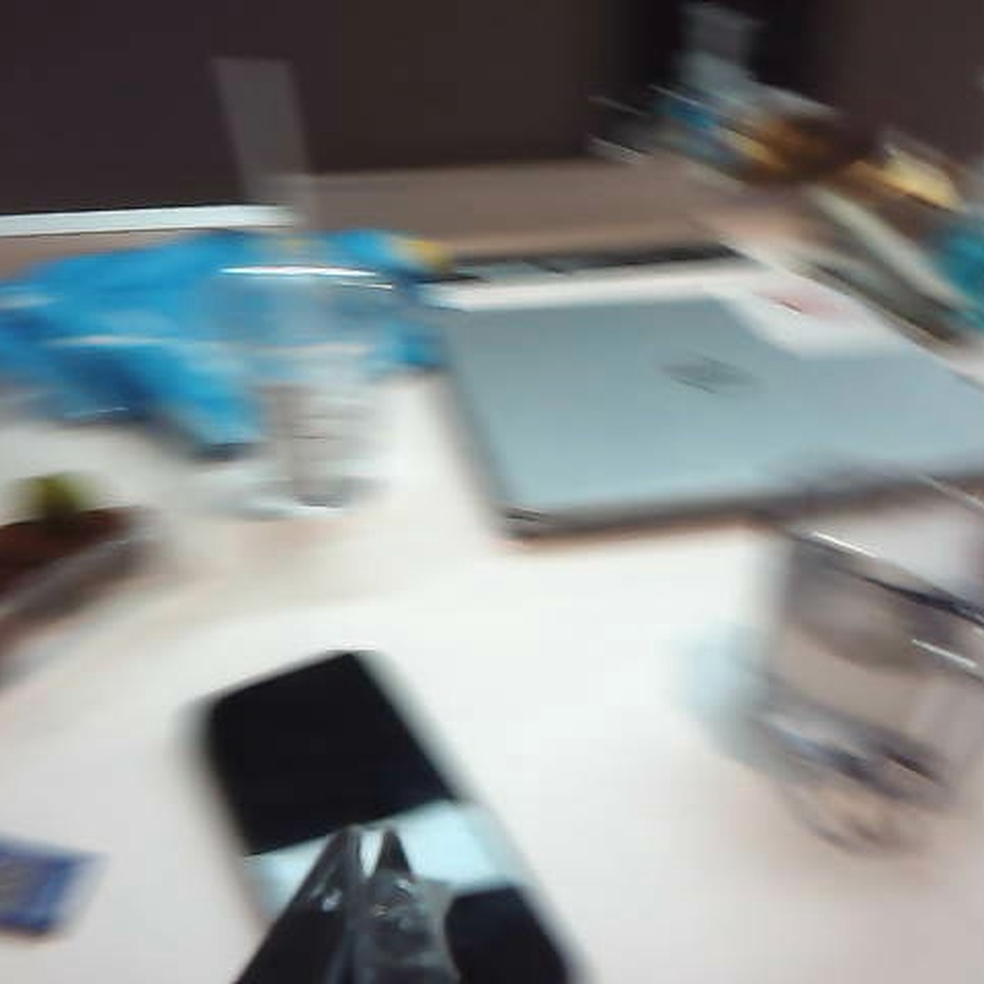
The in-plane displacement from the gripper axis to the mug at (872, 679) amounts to 6 inches to the right and 5 inches down.
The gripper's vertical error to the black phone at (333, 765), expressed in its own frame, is 7 inches down.
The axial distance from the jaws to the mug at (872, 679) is 8 inches.
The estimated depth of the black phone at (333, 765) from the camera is 14 inches.
